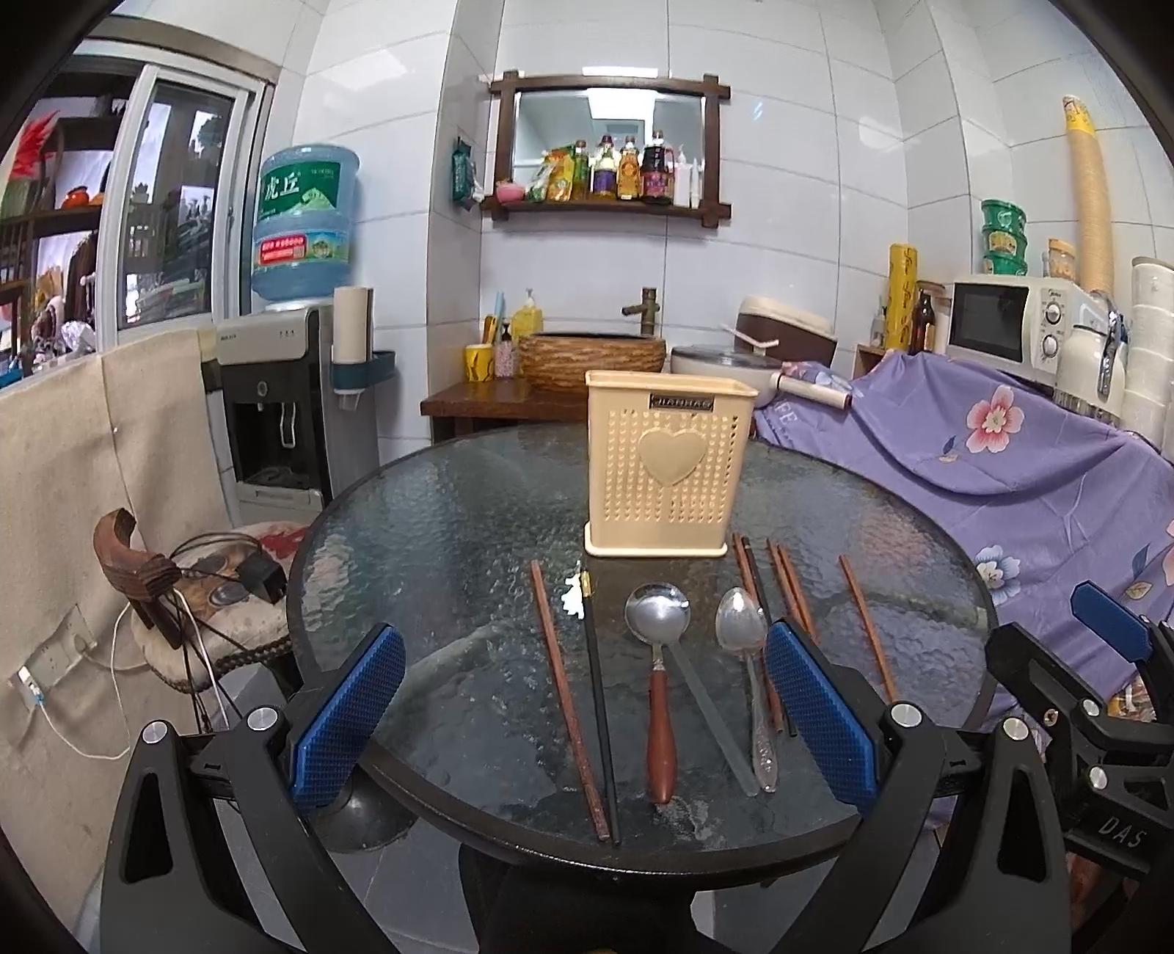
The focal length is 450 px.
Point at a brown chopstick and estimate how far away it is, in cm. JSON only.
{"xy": [536, 568], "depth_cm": 38.0}
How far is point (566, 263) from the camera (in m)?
1.300
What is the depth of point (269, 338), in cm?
75.9
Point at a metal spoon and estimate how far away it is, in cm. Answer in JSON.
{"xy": [739, 624], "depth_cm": 29.4}
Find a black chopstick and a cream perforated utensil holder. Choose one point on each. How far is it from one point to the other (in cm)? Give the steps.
Black chopstick: at (585, 577), depth ≈ 36.5 cm
Cream perforated utensil holder: at (666, 439), depth ≈ 36.4 cm
Offset across the image ≈ 13.2 cm
Depth offset = 36.5 − 36.4 = 0.1 cm
Distance = √(offset across the image² + depth offset²) = √(13.2² + 0.1²) = 13.2 cm
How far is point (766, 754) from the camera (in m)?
0.207
